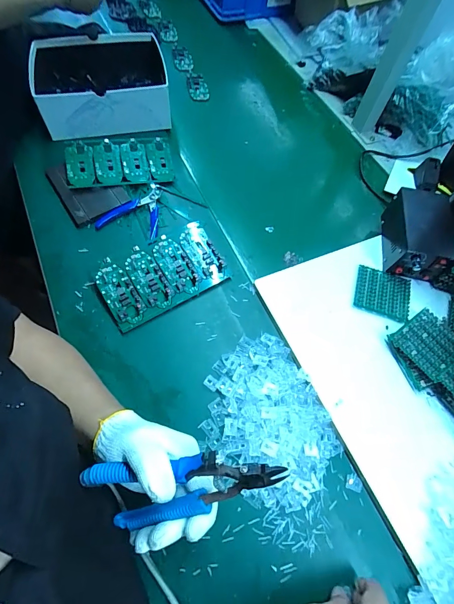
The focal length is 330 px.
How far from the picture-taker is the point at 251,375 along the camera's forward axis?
17.93 inches

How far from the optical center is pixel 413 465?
17.29 inches

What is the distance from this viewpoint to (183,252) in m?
0.520

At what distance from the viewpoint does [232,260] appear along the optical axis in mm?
542

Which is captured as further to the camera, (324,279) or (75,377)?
(324,279)

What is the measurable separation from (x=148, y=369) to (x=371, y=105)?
0.727 meters

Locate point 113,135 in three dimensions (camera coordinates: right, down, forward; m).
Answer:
(-0.209, -0.308, 0.616)

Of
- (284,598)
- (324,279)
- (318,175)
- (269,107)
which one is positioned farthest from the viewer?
(318,175)

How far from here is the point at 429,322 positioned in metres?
0.499

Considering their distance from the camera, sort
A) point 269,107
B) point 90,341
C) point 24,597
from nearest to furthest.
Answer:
point 24,597, point 90,341, point 269,107

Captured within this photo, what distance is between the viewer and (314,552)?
0.385m

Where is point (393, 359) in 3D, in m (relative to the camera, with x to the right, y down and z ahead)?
(0.249, 0.085, 0.498)

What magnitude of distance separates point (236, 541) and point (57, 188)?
573 millimetres

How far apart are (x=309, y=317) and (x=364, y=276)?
0.114 metres

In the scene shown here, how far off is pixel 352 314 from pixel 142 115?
0.511m

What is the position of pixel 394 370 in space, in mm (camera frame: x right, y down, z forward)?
(248, 102, 494)

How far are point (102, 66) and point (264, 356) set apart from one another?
63.3 cm

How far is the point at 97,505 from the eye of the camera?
0.325m

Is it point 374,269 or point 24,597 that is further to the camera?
point 374,269

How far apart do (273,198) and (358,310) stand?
21.75 inches

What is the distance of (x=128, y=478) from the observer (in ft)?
1.002

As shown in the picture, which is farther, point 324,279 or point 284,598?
point 324,279

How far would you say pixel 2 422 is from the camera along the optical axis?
0.241 metres
